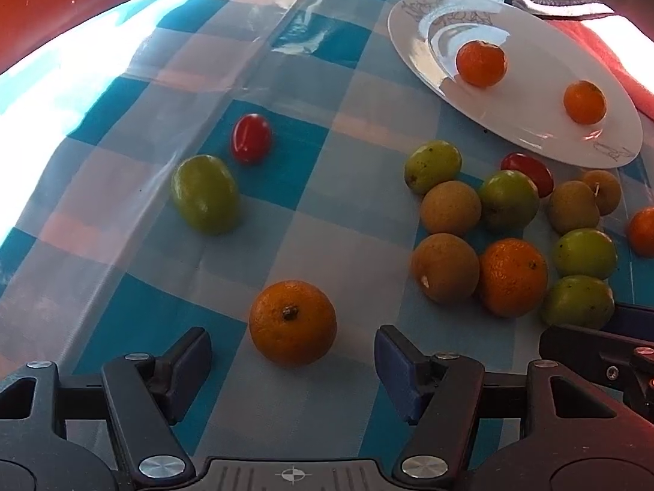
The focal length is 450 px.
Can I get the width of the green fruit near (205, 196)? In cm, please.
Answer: Approx. 2.7 cm.
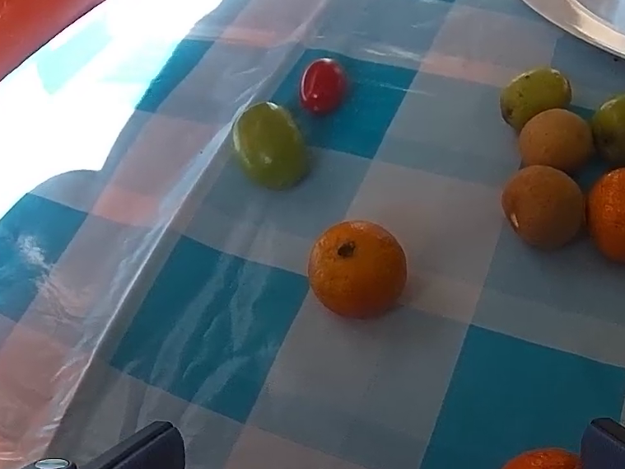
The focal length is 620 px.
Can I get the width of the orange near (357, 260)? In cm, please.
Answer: Approx. 3.1 cm.
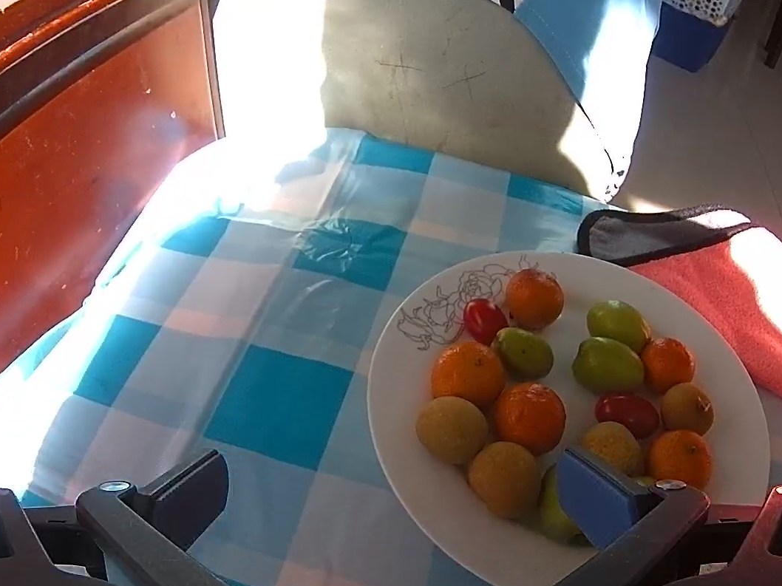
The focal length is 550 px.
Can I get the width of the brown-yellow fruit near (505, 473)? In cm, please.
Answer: Approx. 2.6 cm.
